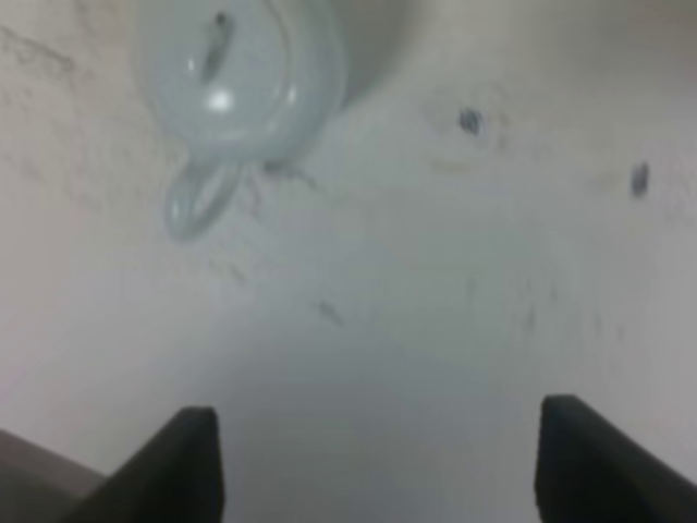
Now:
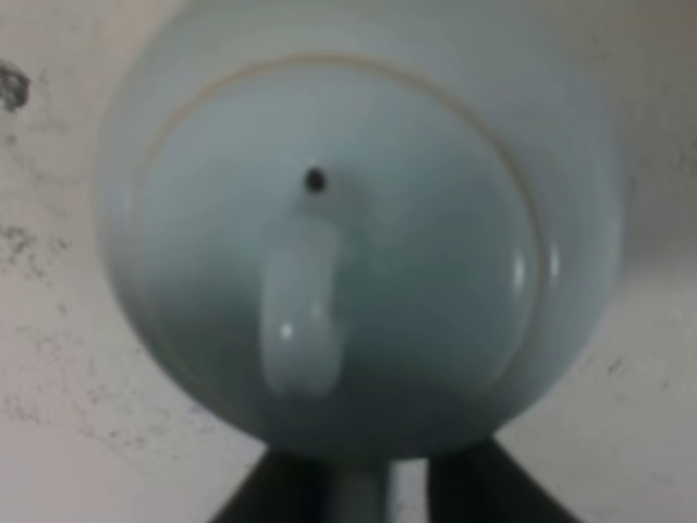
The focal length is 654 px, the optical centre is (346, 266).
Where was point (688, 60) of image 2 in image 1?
[423, 51]
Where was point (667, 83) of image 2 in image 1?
[412, 60]
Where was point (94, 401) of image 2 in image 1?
[79, 169]
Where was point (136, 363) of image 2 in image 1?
[111, 151]
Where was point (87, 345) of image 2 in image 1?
[85, 133]
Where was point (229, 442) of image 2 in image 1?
[152, 213]
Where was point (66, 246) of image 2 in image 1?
[91, 71]
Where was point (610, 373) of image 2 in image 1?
[364, 210]
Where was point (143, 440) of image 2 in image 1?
[101, 201]
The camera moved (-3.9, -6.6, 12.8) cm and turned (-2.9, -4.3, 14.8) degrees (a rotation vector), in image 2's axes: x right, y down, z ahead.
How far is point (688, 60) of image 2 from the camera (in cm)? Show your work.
Match in image 1: (423, 51)
Lens distortion: small
Corrected for the turn = (423, 51) rotated by (2.9, 4.3, -14.8) degrees = (411, -7)
Shift in x = 411 − 688 = -277 px
Pixels from centre = 411 − 346 = 65 px
Depth = (focal length × move right − pixels from centre × move ahead) / shift = (654 × (-3.9) − 65 × 12.8) / (-277) = (-2550.6 − 832) / (-277) = -3382.6 / (-277) = 12.2 cm
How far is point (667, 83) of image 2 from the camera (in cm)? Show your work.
Match in image 1: (412, 60)
Lens distortion: small
Corrected for the turn = (412, 60) rotated by (2.9, 4.3, -14.8) degrees = (402, 5)
Shift in x = 402 − 667 = -265 px
Pixels from centre = 402 − 346 = 56 px
Depth = (focal length × move right − pixels from centre × move ahead) / shift = (654 × (-3.9) − 56 × 12.8) / (-265) = (-2550.6 − 716.8) / (-265) = -3267.4 / (-265) = 12.3 cm
